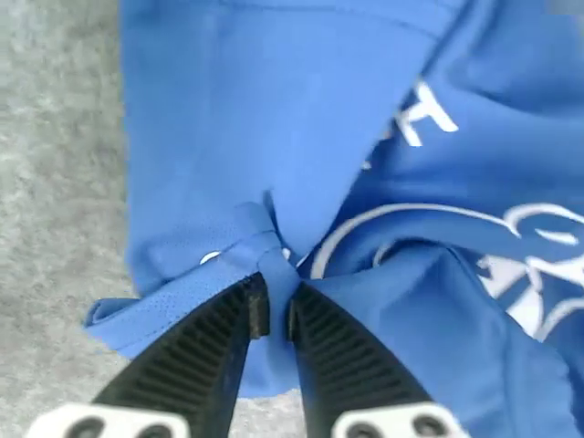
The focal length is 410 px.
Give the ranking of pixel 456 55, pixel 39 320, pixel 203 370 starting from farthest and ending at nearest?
pixel 39 320, pixel 456 55, pixel 203 370

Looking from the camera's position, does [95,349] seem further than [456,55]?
Yes

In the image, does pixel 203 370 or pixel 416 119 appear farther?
pixel 416 119

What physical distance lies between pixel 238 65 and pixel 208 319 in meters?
0.077

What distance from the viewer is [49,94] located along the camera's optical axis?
0.139 metres

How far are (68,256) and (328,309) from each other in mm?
114

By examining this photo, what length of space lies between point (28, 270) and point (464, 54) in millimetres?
182

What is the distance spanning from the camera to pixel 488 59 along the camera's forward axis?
128mm

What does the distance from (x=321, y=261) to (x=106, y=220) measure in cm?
8.5

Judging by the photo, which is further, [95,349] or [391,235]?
[95,349]

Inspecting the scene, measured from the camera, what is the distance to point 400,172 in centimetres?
14.1

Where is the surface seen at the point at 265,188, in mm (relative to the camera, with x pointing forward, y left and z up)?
(139, 12, 11)

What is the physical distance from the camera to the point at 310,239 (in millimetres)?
144

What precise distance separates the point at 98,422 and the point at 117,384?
11mm

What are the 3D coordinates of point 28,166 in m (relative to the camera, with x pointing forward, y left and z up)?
(0.150, 0.099, 0.019)

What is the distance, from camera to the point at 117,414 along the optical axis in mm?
71

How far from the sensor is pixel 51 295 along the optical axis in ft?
0.573

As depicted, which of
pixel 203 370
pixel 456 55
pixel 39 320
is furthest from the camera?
pixel 39 320

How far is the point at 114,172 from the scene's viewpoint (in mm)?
151

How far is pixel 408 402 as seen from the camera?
81 millimetres

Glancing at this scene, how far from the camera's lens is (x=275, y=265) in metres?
0.135

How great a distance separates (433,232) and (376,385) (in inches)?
2.90

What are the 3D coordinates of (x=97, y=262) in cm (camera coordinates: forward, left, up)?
(16.7, 8.3, -1.7)
